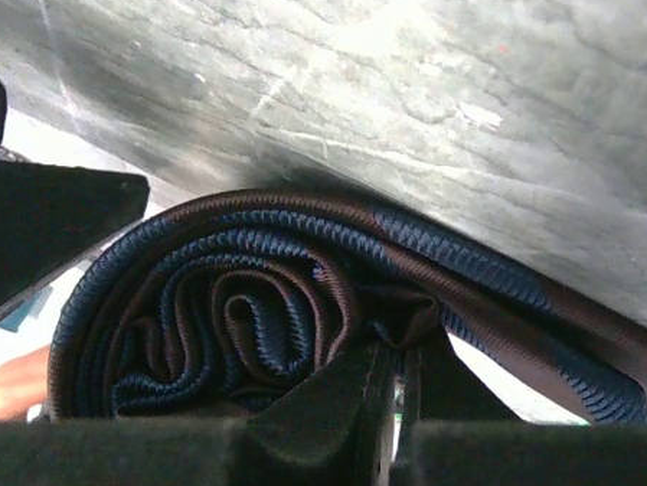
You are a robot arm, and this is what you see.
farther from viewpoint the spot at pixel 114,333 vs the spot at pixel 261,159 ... the spot at pixel 114,333
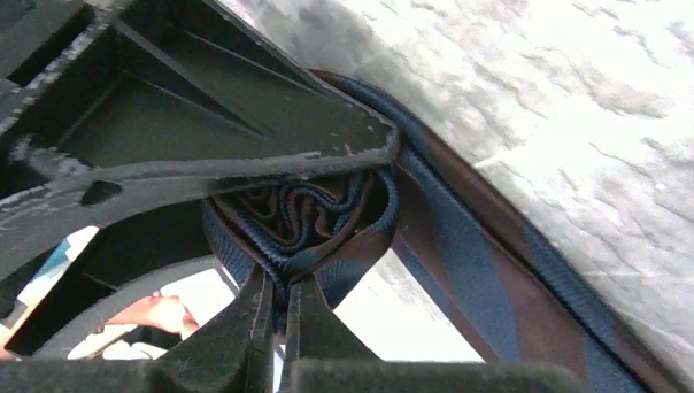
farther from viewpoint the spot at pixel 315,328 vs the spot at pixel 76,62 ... the spot at pixel 76,62
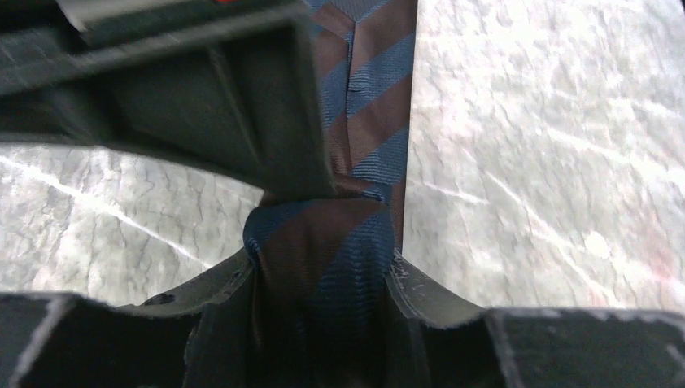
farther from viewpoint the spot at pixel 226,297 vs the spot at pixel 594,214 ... the spot at pixel 594,214
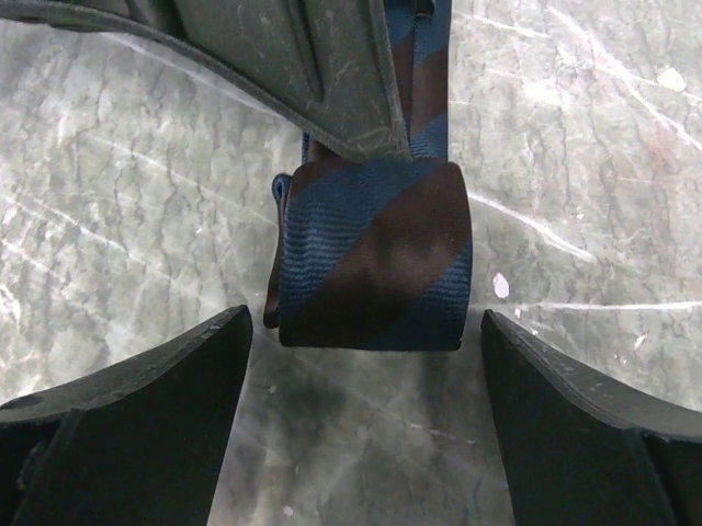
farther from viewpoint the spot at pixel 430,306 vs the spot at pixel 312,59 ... the spot at pixel 312,59
